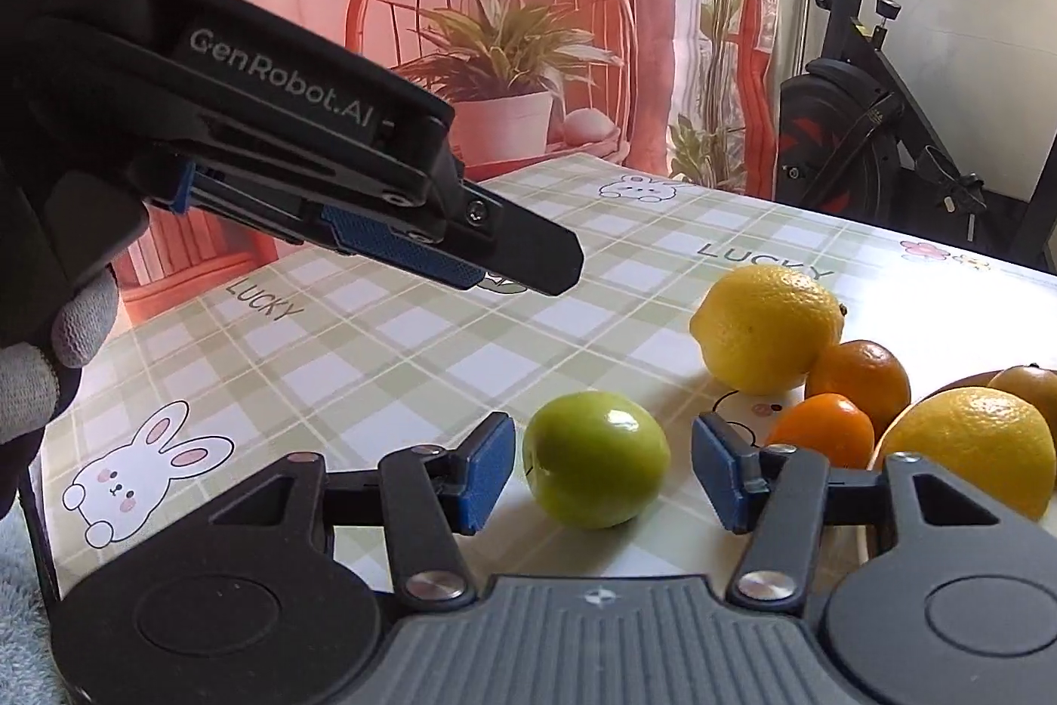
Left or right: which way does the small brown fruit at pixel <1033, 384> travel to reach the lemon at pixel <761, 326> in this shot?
Left
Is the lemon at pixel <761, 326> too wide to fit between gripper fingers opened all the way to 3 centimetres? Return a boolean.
True
